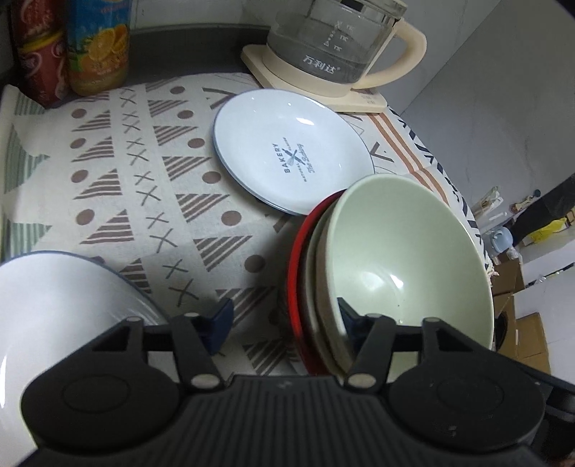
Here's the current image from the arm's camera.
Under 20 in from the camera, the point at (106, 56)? yes
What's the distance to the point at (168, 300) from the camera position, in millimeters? 178 mm
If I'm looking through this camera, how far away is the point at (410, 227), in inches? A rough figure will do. 7 in
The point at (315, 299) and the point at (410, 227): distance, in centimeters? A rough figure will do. 11 cm
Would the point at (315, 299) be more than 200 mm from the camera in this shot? no
